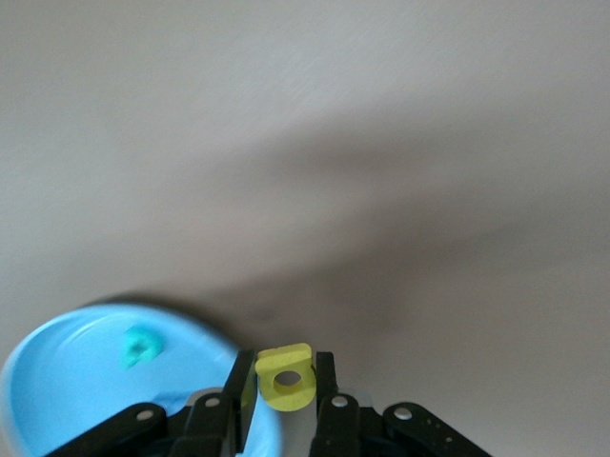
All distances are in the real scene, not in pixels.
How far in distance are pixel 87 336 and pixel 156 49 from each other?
194mm

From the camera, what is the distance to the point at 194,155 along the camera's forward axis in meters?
0.22

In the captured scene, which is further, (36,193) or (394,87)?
(36,193)

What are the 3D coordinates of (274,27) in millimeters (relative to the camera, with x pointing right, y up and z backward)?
(-18, 111, -198)

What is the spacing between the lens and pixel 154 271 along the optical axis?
9.71 inches

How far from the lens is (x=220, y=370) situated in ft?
0.84

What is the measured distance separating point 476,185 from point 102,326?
0.844 feet

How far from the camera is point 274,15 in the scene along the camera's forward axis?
7.71 inches

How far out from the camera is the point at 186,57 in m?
0.21

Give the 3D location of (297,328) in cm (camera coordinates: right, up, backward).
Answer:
(-0.7, -6.6, -25.1)

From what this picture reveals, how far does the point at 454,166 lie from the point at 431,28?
0.07 m

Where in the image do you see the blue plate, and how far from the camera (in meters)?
[67, 390], 0.271 meters

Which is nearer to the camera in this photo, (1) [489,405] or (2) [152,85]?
(2) [152,85]

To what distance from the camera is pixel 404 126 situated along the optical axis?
207 millimetres

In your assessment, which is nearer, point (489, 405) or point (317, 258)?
point (317, 258)

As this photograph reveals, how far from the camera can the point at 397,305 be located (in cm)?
24.0

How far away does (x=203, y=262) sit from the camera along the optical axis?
0.24m

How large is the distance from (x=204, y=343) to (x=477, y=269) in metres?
0.18
